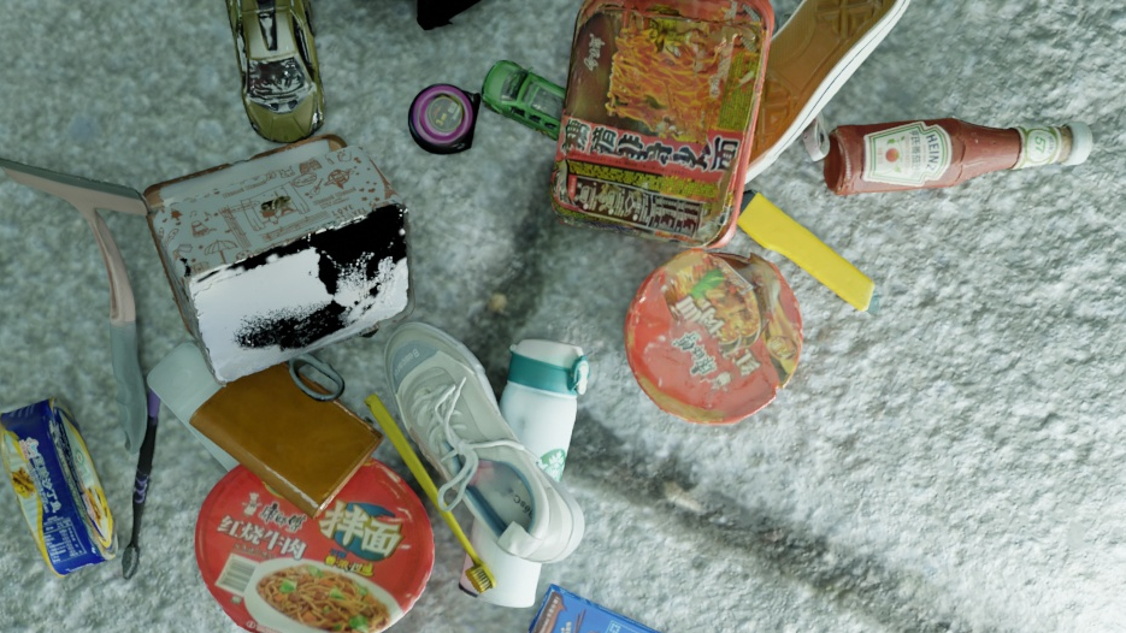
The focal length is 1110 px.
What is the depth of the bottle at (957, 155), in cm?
90.5
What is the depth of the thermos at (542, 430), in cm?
93.4
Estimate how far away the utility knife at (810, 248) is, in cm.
93.8
